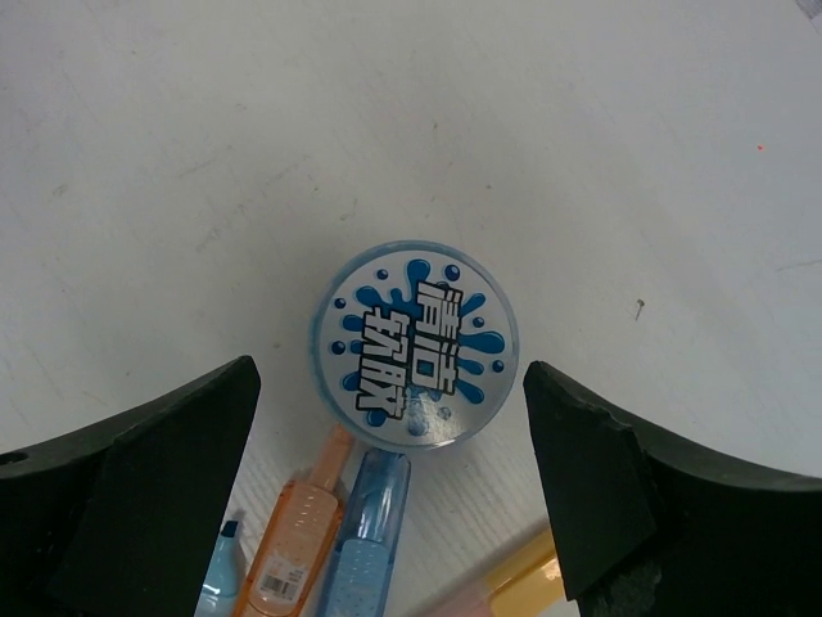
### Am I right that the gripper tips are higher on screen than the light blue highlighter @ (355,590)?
yes

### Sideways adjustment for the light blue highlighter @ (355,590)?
1.5 centimeters to the left

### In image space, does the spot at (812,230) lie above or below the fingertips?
above

